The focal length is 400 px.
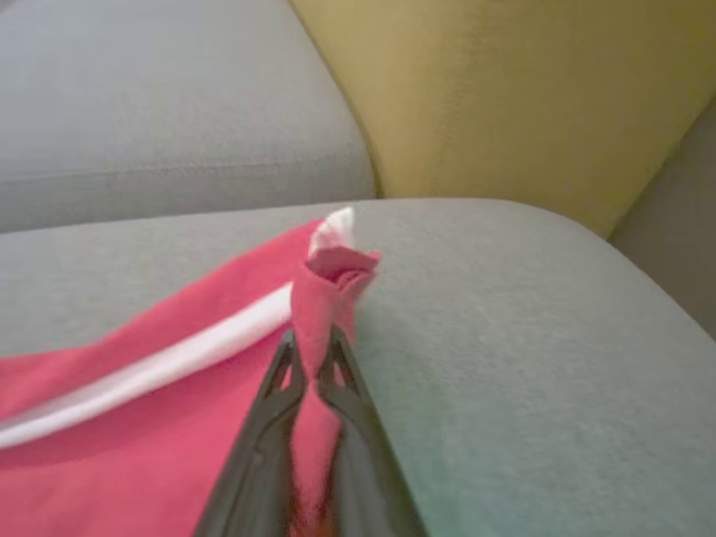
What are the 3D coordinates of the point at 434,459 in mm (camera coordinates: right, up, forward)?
(31, -77, 158)

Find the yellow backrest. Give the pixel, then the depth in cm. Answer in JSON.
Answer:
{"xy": [516, 83], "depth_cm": 36.5}

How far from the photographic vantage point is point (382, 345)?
0.645 ft

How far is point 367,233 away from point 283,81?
308 millimetres

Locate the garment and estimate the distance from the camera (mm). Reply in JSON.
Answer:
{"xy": [35, 459], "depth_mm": 129}

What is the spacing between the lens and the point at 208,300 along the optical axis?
179mm

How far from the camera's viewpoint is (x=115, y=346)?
16.3 cm

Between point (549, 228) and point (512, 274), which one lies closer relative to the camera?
point (512, 274)

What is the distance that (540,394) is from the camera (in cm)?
19.2

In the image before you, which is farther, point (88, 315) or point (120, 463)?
point (88, 315)

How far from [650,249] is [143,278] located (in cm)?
57.6

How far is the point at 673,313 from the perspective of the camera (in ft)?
0.901

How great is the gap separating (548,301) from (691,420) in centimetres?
8.7

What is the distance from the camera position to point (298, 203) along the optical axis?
1.390 ft

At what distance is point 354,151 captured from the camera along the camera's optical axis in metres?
0.451

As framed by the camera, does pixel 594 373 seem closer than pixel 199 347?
No

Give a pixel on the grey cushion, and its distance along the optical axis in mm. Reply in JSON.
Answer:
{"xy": [516, 372], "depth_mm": 200}

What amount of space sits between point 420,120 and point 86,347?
359 mm

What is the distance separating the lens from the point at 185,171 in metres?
0.374

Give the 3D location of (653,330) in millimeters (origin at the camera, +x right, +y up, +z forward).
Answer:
(175, -38, 251)
